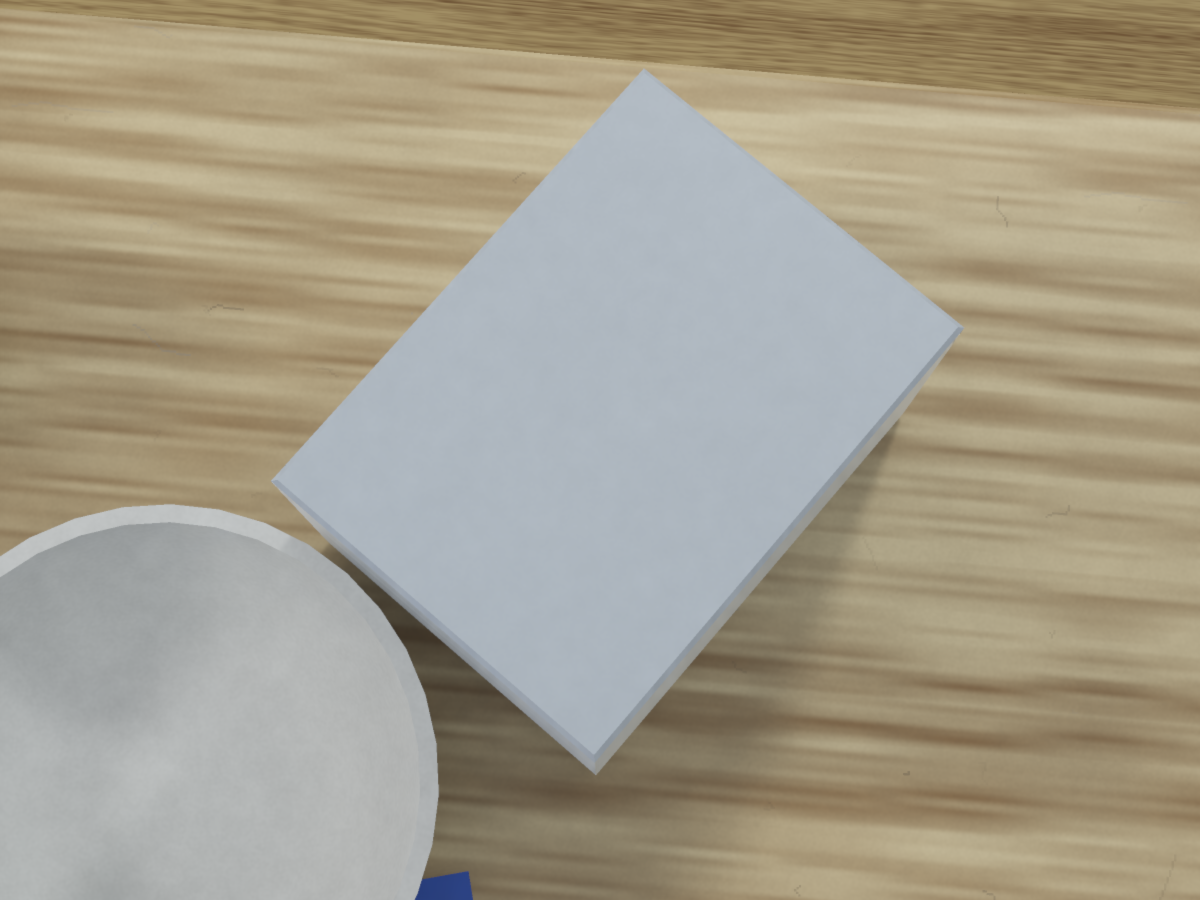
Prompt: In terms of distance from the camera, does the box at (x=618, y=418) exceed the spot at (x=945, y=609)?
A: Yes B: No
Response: B: No

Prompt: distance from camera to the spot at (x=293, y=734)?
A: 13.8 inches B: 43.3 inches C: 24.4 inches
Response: A: 13.8 inches

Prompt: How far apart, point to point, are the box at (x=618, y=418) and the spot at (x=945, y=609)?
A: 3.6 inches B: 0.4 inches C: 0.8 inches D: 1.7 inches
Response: A: 3.6 inches

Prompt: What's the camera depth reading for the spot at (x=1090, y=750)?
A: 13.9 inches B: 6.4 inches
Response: A: 13.9 inches

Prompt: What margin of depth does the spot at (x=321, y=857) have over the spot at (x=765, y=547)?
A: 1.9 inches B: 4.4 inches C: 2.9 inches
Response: A: 1.9 inches

